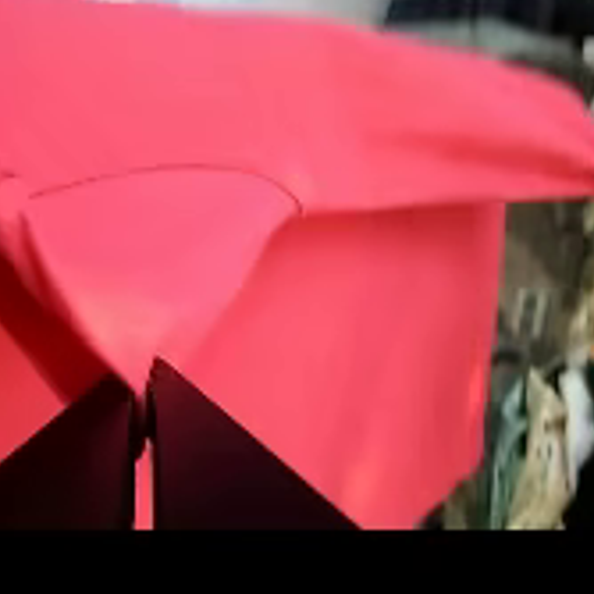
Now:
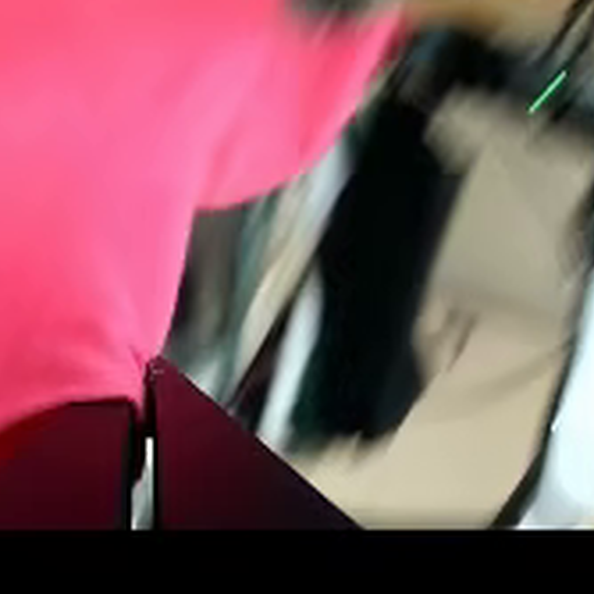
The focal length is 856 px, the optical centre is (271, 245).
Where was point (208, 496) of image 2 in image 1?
on the gripper
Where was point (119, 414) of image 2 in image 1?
on the gripper
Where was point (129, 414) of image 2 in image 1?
on the gripper
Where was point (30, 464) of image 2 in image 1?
on the gripper
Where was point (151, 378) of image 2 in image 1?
on the gripper
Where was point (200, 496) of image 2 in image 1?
on the gripper
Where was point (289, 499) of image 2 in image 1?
on the gripper
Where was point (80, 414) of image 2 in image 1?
on the gripper
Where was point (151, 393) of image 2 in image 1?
on the gripper
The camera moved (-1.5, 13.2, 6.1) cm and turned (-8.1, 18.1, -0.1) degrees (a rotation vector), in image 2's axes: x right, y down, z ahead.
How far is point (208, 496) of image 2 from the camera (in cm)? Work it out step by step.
Match in image 1: it moves with the camera, so can't triangulate
Depth ≈ 10.6 cm
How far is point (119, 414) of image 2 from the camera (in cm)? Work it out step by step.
Match in image 1: it moves with the camera, so can't triangulate
Depth ≈ 13.4 cm
